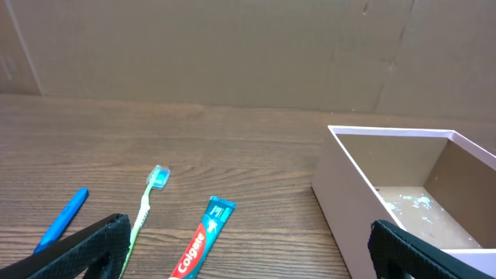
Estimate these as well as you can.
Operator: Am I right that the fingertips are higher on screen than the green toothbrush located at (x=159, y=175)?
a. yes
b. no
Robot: b
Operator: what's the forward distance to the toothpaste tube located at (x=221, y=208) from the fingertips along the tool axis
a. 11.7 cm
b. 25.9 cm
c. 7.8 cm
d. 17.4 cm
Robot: d
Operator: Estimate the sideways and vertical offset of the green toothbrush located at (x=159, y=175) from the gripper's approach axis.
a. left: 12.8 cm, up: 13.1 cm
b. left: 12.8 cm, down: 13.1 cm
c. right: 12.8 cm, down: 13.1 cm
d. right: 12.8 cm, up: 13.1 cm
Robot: b
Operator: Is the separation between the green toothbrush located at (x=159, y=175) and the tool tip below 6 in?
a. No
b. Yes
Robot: a
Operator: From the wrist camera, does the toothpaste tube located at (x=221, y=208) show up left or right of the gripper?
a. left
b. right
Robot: a
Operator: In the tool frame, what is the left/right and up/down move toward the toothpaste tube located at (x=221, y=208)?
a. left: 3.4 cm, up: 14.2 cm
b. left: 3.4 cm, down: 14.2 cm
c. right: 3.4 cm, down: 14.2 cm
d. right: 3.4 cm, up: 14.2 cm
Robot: b
